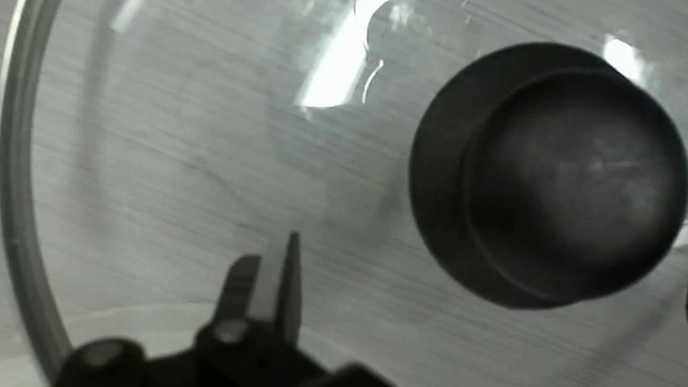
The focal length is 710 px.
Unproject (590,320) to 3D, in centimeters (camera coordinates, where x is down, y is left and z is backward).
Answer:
(4.4, -8.6, -24.9)

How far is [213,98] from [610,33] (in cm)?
12.2

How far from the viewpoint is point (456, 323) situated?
25.0 cm

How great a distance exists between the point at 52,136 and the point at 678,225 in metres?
0.185

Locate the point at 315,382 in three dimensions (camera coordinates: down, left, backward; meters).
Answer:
(0.026, 0.004, -0.098)

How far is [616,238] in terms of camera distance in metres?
0.131

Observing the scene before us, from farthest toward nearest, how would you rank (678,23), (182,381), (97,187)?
(97,187), (678,23), (182,381)

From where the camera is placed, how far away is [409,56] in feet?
0.706

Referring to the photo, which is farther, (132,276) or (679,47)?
(132,276)

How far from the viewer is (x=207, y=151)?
0.229 m

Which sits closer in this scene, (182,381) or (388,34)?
(182,381)

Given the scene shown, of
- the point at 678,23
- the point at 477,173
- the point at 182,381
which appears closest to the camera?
the point at 182,381

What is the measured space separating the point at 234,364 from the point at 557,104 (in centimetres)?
7.4

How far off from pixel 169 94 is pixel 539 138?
0.130 meters

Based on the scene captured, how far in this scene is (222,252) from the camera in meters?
0.243

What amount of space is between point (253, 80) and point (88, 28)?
52 mm

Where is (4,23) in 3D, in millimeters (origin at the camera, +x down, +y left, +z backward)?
(-51, 103, -219)

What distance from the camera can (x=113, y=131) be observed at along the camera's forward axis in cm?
22.9

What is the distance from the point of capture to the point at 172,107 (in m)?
0.225

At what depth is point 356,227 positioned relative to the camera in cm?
23.7

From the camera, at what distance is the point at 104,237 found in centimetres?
24.3

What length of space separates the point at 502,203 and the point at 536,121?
1.6 centimetres

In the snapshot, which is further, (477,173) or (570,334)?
(570,334)
